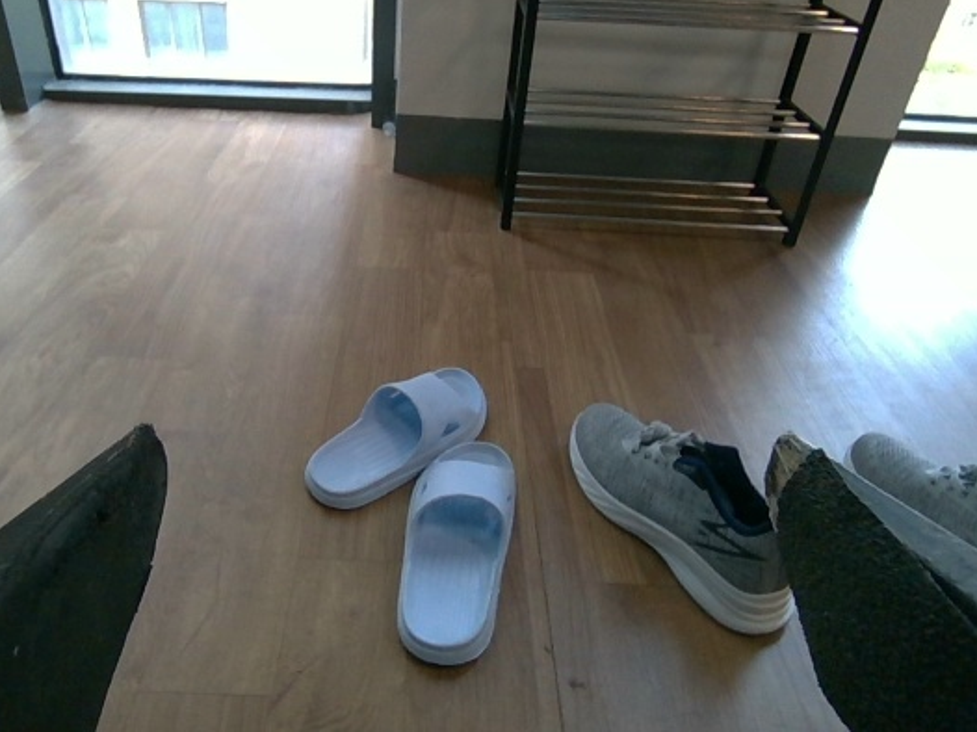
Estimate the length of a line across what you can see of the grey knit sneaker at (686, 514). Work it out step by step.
True span ≈ 11.3 cm
Edge pixels: (654, 549), (739, 459)
Span in the image = √((739 − 654)² + (549 − 459)²) = 124 px
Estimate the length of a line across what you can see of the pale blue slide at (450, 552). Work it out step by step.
True span ≈ 8.6 cm
Edge pixels: (406, 546), (503, 560)
Span in the image = √((503 − 406)² + (560 − 546)²) = 98 px
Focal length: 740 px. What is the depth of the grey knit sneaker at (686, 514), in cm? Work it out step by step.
Depth = focal length × true span ÷ span in the image = 740 × 11.3 ÷ 124 = 67.4 cm
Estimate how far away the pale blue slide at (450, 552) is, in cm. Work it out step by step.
Depth = focal length × true span ÷ span in the image = 740 × 8.6 ÷ 98 = 64.9 cm
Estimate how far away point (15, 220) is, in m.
1.273
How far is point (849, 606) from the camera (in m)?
0.081
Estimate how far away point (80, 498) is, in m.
0.081
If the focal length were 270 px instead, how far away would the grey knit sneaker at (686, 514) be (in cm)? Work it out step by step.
Depth = focal length × true span ÷ span in the image = 270 × 11.3 ÷ 124 = 24.6 cm
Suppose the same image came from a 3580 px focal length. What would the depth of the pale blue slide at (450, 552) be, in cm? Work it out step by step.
Depth = focal length × true span ÷ span in the image = 3580 × 8.6 ÷ 98 = 314.2 cm
